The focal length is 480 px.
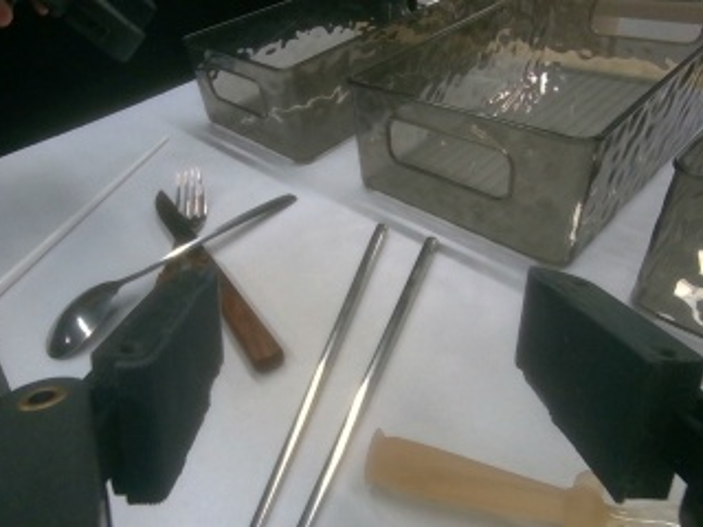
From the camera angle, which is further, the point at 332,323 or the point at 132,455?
the point at 332,323

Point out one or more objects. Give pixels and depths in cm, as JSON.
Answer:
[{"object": "beige handle", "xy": [475, 484], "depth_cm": 16.8}]

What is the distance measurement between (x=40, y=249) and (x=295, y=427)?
0.250 metres

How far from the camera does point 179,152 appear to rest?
41.8 centimetres

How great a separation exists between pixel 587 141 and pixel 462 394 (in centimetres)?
12.2

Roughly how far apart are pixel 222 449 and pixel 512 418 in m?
0.123

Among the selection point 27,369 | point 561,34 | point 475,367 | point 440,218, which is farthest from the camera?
point 561,34

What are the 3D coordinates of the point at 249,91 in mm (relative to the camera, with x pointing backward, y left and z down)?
(-371, 80, -135)

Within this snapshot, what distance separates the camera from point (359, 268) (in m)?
0.275

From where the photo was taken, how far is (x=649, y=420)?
7.0cm

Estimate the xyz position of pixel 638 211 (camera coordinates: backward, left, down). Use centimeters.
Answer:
(-28.8, -16.8, -3.0)

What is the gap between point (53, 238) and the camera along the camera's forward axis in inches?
13.34

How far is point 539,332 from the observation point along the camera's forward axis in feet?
0.309

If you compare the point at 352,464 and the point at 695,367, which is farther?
the point at 352,464

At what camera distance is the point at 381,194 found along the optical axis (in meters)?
0.332

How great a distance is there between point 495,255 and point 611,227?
71 mm

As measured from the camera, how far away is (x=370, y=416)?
0.207 m

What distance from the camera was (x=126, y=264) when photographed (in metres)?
0.306
